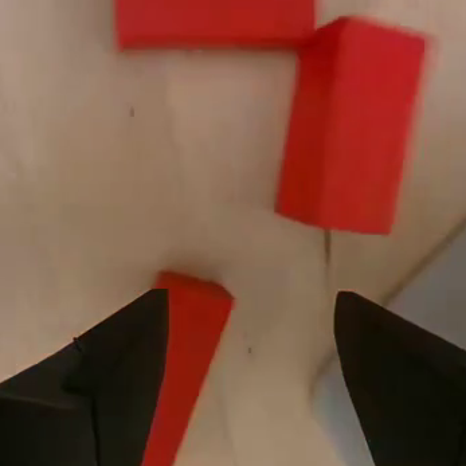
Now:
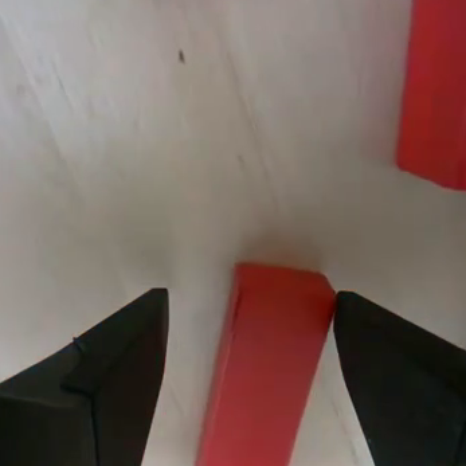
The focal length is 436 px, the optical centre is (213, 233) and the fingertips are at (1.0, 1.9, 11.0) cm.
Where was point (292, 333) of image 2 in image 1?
[195, 334]
